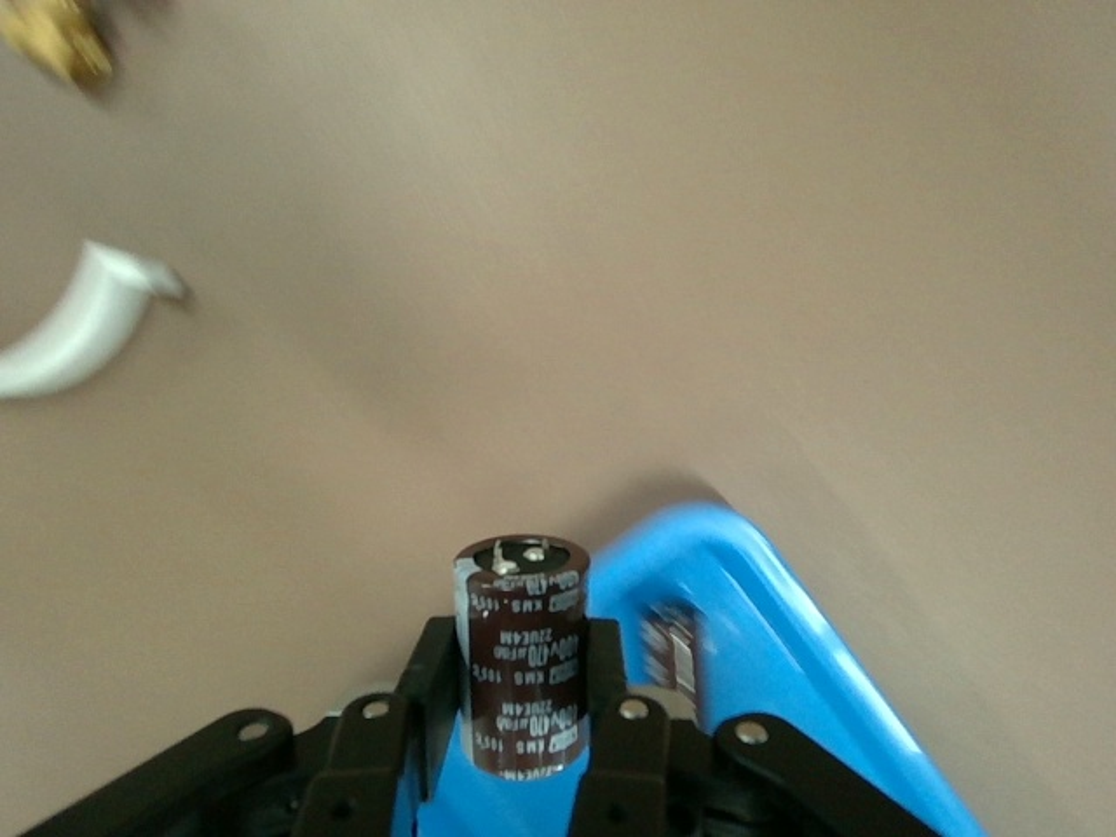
**in the image, relative to the dark electrolytic capacitor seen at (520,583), is the brass valve left or right?**
left

**Against the dark electrolytic capacitor, is the brass valve nearer to or farther from the camera? Reply closer or farther.**
farther

**The dark electrolytic capacitor narrower than 5.7 cm? Yes or no?**
yes

